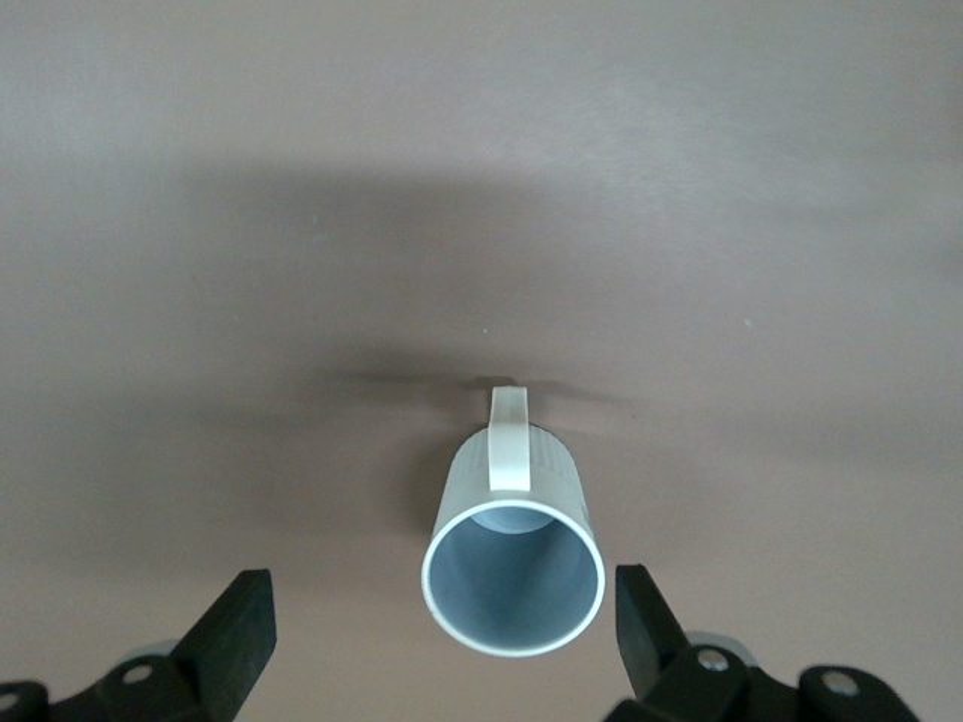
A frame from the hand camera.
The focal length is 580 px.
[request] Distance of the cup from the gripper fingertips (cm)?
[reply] Measured from the fingertips, the cup is 18.1 cm away.
